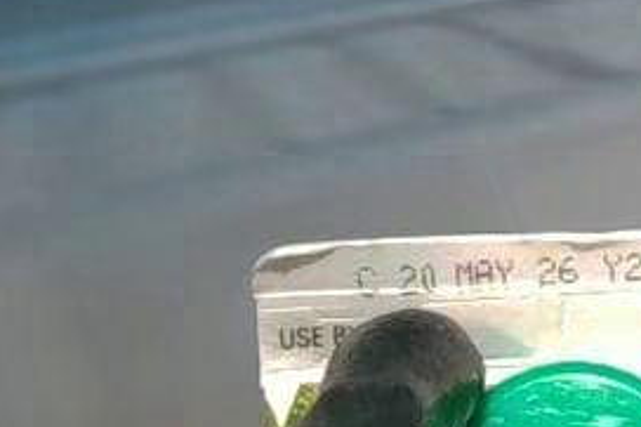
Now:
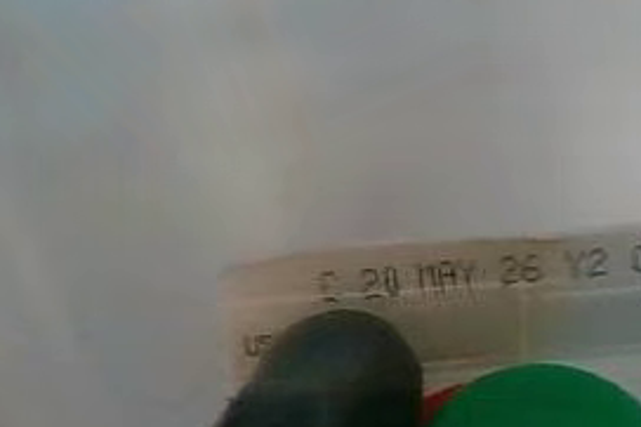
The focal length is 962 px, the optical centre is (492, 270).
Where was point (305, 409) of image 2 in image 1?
on the gripper
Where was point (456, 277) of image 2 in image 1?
moved
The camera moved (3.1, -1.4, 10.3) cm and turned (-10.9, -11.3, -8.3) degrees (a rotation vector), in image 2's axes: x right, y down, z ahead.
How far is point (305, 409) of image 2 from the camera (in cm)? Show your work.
Same point in image 1: it moves with the camera, so can't triangulate
Depth ≈ 7.8 cm
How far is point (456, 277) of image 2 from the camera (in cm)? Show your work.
Same point in image 1: it moved, so can't triangulate
Depth ≈ 11.1 cm
